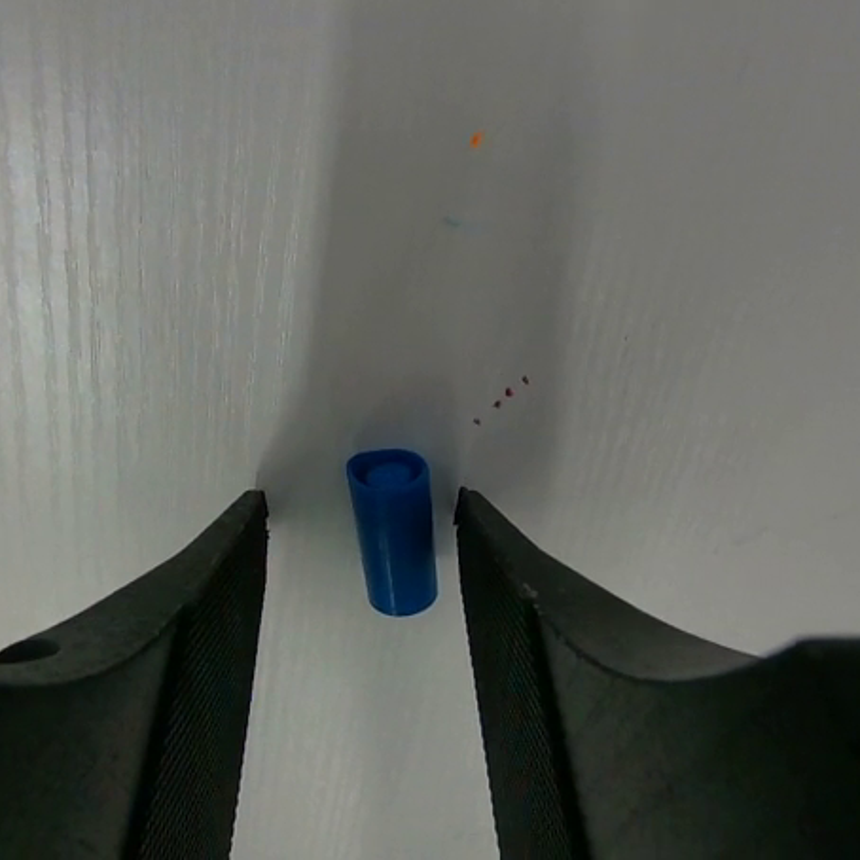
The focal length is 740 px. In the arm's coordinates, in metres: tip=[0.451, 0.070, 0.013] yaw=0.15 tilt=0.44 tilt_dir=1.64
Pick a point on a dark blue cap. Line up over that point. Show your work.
Dark blue cap: pixel (393, 529)
Going straight down, the gripper lands at: (358, 510)
Offset right in the image: about 0.006 m
Offset up in the image: about 0.000 m
Image right, in the arm's axes = (cos(yaw), sin(yaw)) = (cos(0.15), sin(0.15)) = (0.989, 0.149)
Image up, in the arm's axes = (-sin(yaw), cos(yaw)) = (-0.149, 0.989)
Move = offset right * image right + offset up * image up = 0.006 * (0.989, 0.149) + 0.000 * (-0.149, 0.989) = (0.006, 0.001) m
Target = tip + move = (0.451, 0.070) + (0.006, 0.001) = (0.457, 0.071) m
Distance to move = sqrt(0.006^2 + 0.001^2) = 0.006 m
Already lined up (within 0.02 m)? 0.006 < 0.02, so yes
